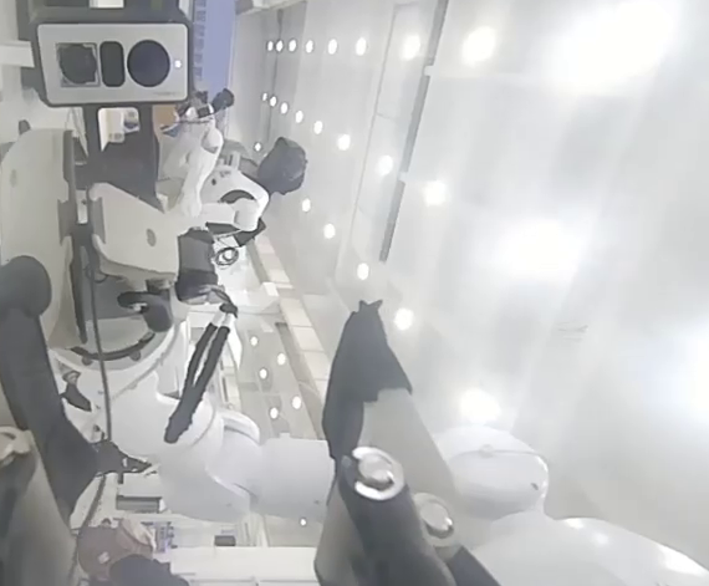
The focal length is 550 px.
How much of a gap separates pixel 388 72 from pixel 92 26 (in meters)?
7.056

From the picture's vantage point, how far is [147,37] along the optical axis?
0.718 ft

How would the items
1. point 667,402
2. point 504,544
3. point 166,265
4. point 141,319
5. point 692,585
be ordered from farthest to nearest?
1. point 667,402
2. point 504,544
3. point 692,585
4. point 141,319
5. point 166,265

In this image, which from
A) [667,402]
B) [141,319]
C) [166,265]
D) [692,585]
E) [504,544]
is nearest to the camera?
[166,265]

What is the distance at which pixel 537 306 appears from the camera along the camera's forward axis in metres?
5.188

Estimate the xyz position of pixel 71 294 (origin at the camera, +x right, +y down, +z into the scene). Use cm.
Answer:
(-7.3, 0.0, 12.9)

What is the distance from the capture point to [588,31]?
5.039 meters

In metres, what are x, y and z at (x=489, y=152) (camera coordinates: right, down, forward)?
(1.085, -1.239, 5.665)

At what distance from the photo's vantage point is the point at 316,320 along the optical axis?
22.536ft

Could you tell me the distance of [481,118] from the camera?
575.3 cm

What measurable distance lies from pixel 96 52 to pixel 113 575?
13.678ft

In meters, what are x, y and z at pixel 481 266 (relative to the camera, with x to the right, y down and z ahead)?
(1.047, -0.206, 5.645)

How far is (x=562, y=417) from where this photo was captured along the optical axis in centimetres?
499.4

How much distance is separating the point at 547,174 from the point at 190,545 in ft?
14.254

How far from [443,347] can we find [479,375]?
0.495m

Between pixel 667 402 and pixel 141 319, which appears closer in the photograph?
pixel 141 319

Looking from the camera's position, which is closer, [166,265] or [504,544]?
[166,265]

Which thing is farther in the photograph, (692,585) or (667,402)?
(667,402)

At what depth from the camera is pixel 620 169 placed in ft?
15.726

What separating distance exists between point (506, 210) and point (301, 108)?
307.0 centimetres

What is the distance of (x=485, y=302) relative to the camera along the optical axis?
219.54 inches

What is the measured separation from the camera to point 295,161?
2.510 meters

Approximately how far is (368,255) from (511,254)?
1910 millimetres
